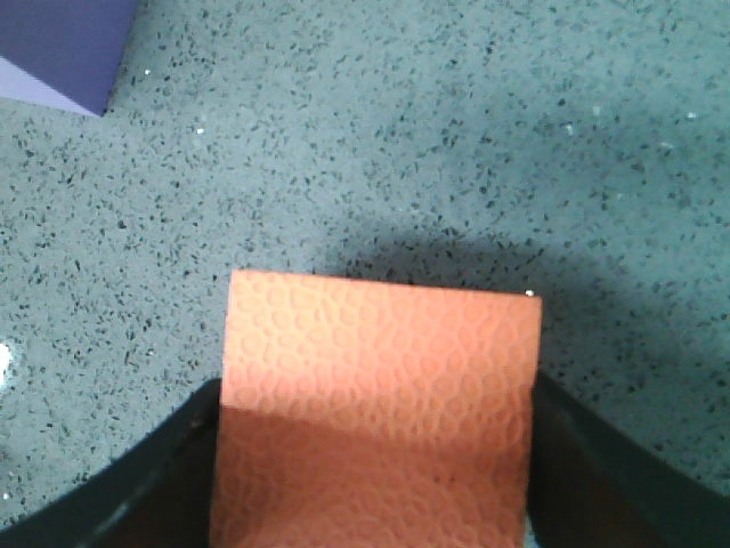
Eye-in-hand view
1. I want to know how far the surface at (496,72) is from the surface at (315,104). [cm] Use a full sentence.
The vector from the surface at (496,72) to the surface at (315,104) has a length of 6.1 cm.
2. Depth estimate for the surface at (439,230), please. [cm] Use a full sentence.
The scene depth at the surface at (439,230) is 18.0 cm.
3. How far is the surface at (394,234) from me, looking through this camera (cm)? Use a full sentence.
The surface at (394,234) appears at a camera distance of 18.2 cm.
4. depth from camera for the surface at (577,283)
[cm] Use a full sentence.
Measured from the camera, the surface at (577,283) is 17.0 cm away.
